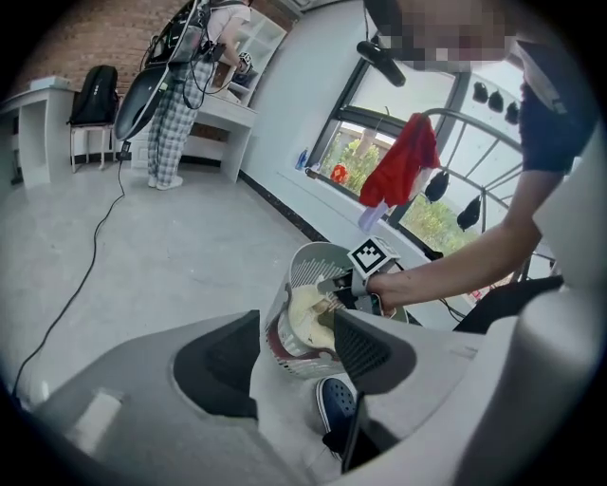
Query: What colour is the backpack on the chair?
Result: The backpack is black.
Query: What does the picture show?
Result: A wide-angle view from a gripper shows a person reaching into a slotted bin on the floor while someone in checked trousers stands at a desk in the background.
Query: Is it the case that the spot at pixel (410,322) is closer to the camera than the basket at (317,262)?
Result: No.
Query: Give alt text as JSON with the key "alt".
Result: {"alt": "Fisheye view of a room where one person reaches into a bin and another stands by a white desk"}
